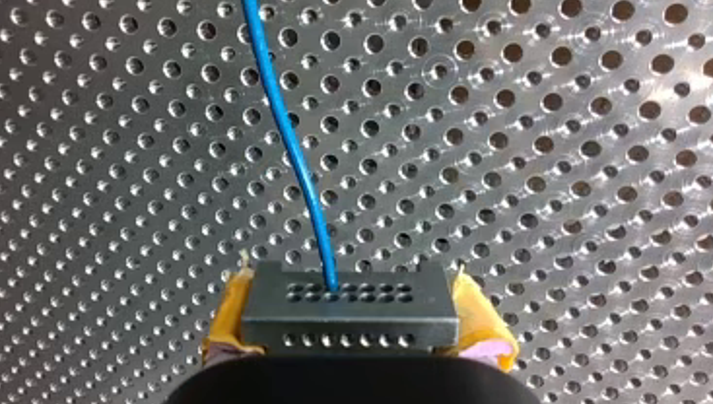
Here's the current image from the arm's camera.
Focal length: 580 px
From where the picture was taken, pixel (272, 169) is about 30.7 centimeters away.
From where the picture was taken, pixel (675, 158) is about 26.3 centimeters away.
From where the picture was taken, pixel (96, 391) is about 41.1 centimeters away.
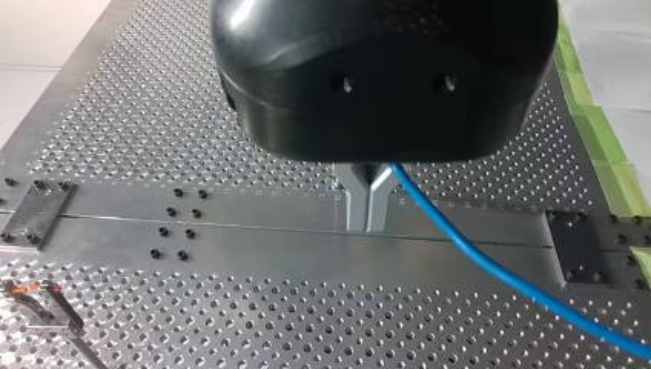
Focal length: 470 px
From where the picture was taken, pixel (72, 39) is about 173.8 centimeters away.
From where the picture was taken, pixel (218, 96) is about 70.4 centimeters away.
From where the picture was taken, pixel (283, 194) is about 57.9 centimeters away.
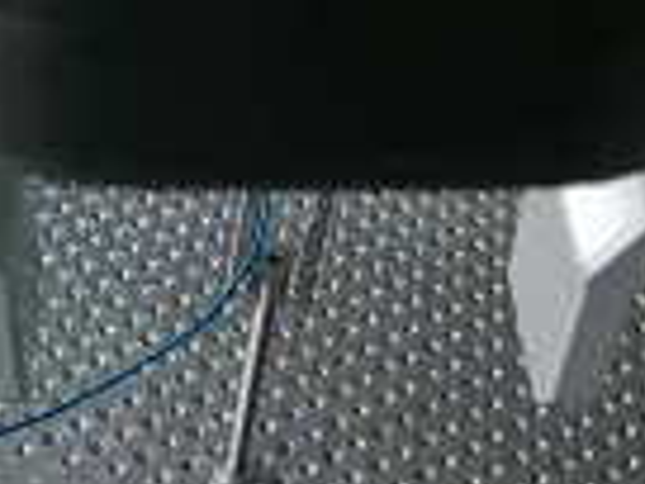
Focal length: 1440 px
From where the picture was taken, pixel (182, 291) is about 68.6 centimeters away.
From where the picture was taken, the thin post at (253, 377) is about 56.4 centimeters away.
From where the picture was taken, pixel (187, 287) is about 68.8 centimeters away.
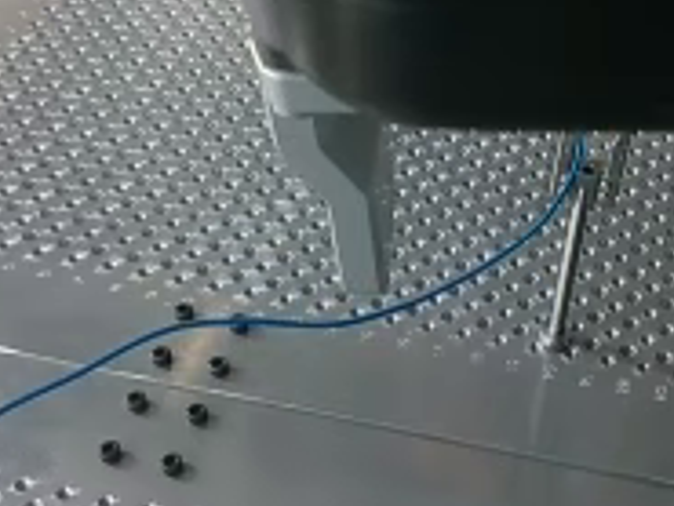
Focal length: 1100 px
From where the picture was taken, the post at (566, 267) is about 55.4 centimeters away.
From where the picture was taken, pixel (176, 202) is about 67.5 centimeters away.
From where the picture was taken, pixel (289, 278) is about 63.0 centimeters away.
